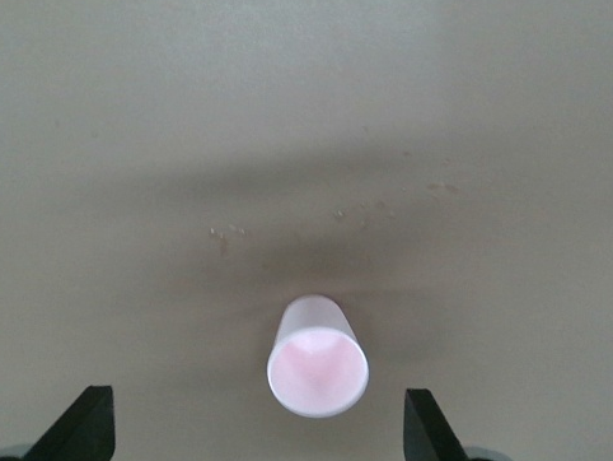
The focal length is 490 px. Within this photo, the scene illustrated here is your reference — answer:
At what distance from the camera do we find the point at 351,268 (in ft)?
1.442

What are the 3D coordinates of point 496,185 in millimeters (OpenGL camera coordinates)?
(162, 39, -423)

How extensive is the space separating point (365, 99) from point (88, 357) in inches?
13.38

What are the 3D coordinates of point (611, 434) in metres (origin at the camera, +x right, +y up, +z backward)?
(0.303, -0.203, -0.503)

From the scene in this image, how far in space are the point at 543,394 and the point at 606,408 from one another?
6.6cm

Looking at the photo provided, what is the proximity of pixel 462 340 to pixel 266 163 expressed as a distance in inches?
9.63

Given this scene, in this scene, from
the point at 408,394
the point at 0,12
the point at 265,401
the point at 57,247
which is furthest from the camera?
the point at 265,401

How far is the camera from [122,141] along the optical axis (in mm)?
398

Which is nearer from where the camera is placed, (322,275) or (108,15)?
(108,15)

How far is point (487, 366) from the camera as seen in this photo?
1.555 feet

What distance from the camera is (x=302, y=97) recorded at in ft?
1.293

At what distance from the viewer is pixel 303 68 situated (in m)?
0.387

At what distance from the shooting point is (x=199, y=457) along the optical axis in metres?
0.491

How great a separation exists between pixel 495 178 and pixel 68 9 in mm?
371

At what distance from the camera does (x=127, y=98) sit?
388 millimetres

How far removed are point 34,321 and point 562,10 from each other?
0.518 metres

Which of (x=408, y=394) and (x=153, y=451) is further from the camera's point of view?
(x=153, y=451)

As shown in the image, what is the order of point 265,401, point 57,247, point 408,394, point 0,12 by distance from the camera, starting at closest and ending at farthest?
1. point 408,394
2. point 0,12
3. point 57,247
4. point 265,401

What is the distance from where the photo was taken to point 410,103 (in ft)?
1.311

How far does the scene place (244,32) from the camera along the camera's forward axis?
0.377m

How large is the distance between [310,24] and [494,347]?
331 mm

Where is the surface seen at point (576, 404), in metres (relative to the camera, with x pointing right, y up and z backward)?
(0.263, -0.169, -0.491)

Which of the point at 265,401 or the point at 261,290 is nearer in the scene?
the point at 261,290
